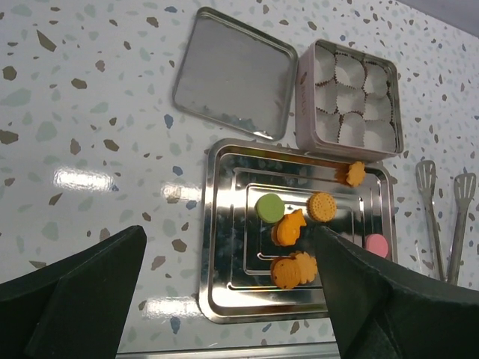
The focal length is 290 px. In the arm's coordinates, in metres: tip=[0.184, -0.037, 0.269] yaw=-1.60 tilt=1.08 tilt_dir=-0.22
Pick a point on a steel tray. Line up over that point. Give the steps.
Steel tray: at (238, 293)
Spot straight below the gripper: (169, 236)
Offset right in the image ≈ 0.097 m
Offset up in the image ≈ -0.077 m
Image right, in the arm's axes = (cos(yaw), sin(yaw)) = (cos(-1.60), sin(-1.60)) = (-0.029, -1.000)
Image up, in the arm's axes = (-sin(yaw), cos(yaw)) = (1.000, -0.029)
Move = offset right × image right + offset up × image up = 0.097 × (-0.029, -1.000) + (-0.077) × (1.000, -0.029) = (-0.080, -0.095) m
New position = tip + move = (0.184, -0.037) + (-0.080, -0.095) = (0.104, -0.132) m
Length of the move = √((-0.080)² + (-0.095)²) = 0.124 m
Lined up already (within 0.02 m)? 0.124 ≥ 0.02, so no
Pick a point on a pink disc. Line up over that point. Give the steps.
Pink disc: at (376, 243)
Spot straight below the gripper: (169, 236)
Offset right in the image ≈ 0.347 m
Offset up in the image ≈ -0.009 m
Image right, in the arm's axes = (cos(yaw), sin(yaw)) = (cos(-1.60), sin(-1.60)) = (-0.029, -1.000)
Image up, in the arm's axes = (-sin(yaw), cos(yaw)) = (1.000, -0.029)
Move = offset right × image right + offset up × image up = 0.347 × (-0.029, -1.000) + (-0.009) × (1.000, -0.029) = (-0.019, -0.347) m
New position = tip + move = (0.184, -0.037) + (-0.019, -0.347) = (0.165, -0.384) m
Length of the move = √((-0.019)² + (-0.347)²) = 0.348 m
Lined up already (within 0.02 m)? 0.348 ≥ 0.02, so no
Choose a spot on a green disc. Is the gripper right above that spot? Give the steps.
Green disc: at (270, 206)
Spot straight below the gripper: (169, 236)
Offset right in the image ≈ 0.146 m
Offset up in the image ≈ 0.047 m
Image right, in the arm's axes = (cos(yaw), sin(yaw)) = (cos(-1.60), sin(-1.60)) = (-0.029, -1.000)
Image up, in the arm's axes = (-sin(yaw), cos(yaw)) = (1.000, -0.029)
Move = offset right × image right + offset up × image up = 0.146 × (-0.029, -1.000) + 0.047 × (1.000, -0.029) = (0.043, -0.147) m
New position = tip + move = (0.184, -0.037) + (0.043, -0.147) = (0.227, -0.184) m
Length of the move = √(0.043² + (-0.147)²) = 0.153 m
Lined up (within 0.02 m)? 0.153 ≥ 0.02, so no
